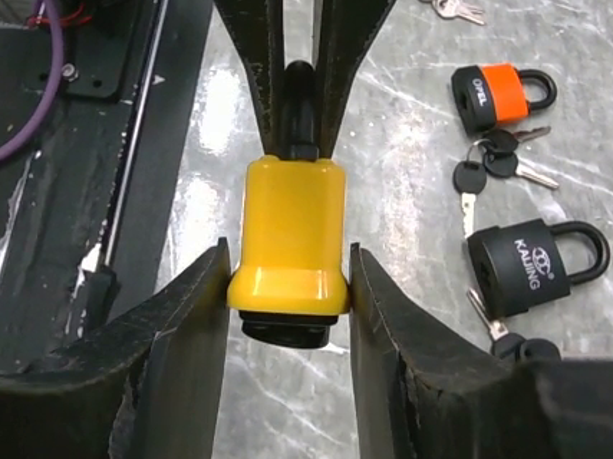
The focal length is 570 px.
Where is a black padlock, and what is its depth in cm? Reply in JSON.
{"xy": [517, 260], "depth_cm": 35.3}
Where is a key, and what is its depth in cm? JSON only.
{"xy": [468, 177], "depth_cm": 39.2}
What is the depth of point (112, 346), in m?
0.083
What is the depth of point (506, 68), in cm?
39.8
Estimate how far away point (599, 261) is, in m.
0.367
